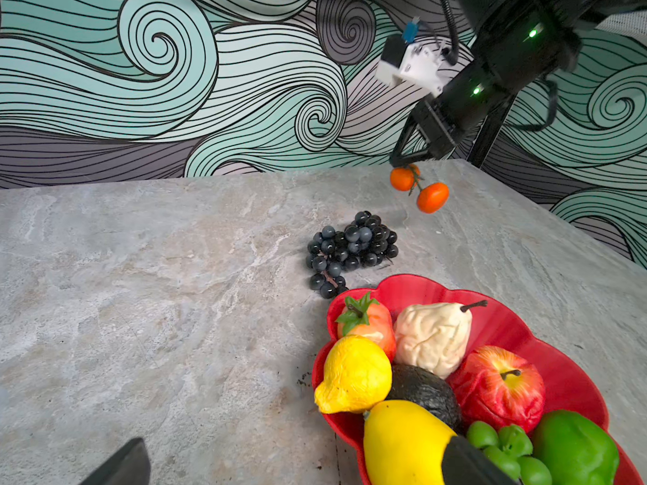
**Question:** the move from the dark avocado located at 418,386 to the lemon located at 358,374 in camera left/right, up/down, forward/back? In inches, please.
**Answer:** 2.2 inches left, 0.7 inches up and 1.1 inches back

**Question:** Is the lemon narrow enough to grasp if the fingers open to 2.8 inches? Yes or no?
**Answer:** Yes

